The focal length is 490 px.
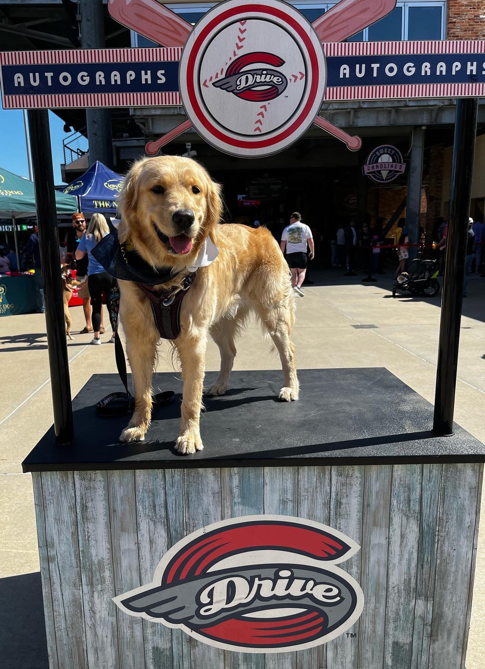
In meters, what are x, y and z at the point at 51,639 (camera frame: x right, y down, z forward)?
(-0.81, 1.30, 2.10)

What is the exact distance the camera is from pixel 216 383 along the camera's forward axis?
3232 mm

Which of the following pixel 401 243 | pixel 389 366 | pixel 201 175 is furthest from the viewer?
pixel 401 243

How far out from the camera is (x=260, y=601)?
2078mm

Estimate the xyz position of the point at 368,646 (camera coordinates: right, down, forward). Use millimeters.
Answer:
(546, 1346, 2133)

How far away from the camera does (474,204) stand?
1828 cm

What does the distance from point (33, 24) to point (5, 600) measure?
1986 cm

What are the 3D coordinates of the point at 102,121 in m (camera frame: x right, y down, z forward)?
(-4.02, -6.11, 14.18)

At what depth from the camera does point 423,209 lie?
27.9 meters

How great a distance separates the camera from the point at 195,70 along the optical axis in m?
1.86

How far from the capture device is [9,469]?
3922mm

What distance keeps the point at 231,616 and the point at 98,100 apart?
2144 millimetres

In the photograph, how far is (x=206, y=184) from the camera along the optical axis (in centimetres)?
225

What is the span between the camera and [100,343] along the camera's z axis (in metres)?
8.09

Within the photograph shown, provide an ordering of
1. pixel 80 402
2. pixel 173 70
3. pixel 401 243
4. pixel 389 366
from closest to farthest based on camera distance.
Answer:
pixel 173 70 < pixel 80 402 < pixel 389 366 < pixel 401 243

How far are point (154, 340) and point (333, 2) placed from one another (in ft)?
49.0

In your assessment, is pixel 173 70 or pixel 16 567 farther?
pixel 16 567

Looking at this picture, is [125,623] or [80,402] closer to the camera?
[125,623]

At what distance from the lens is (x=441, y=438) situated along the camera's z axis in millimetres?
2154

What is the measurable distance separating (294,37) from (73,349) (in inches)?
262

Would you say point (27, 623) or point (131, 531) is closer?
point (131, 531)

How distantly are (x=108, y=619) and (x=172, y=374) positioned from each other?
1.71m

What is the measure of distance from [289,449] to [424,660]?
3.64ft
